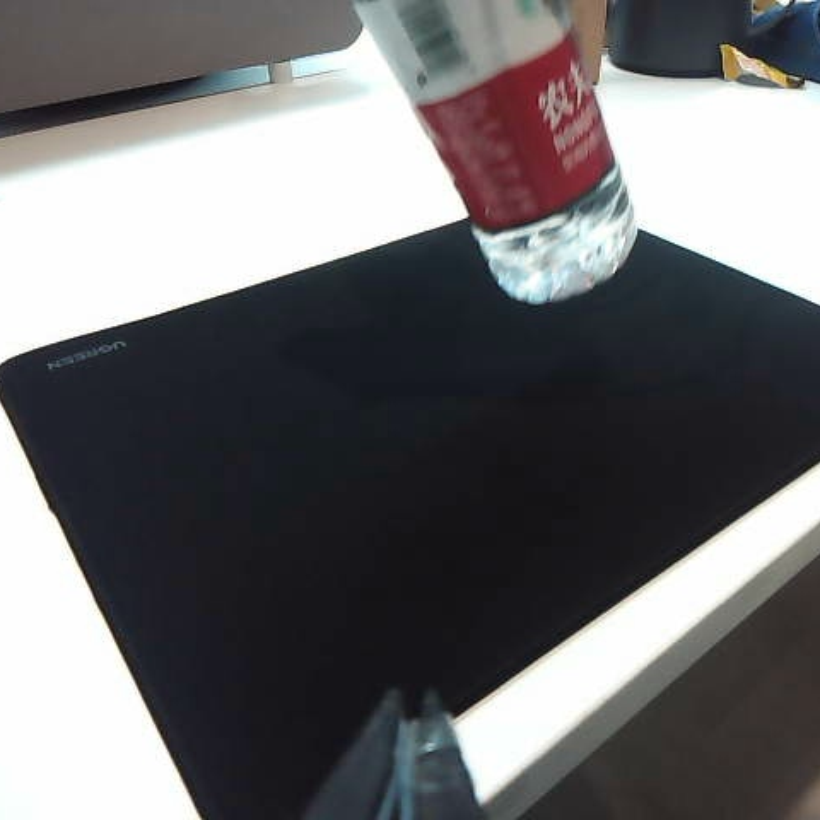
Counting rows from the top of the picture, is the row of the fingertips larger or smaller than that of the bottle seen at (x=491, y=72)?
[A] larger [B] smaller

[A]

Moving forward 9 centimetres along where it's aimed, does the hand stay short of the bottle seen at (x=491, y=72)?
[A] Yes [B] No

[A]

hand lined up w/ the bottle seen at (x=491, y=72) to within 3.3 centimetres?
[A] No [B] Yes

[A]

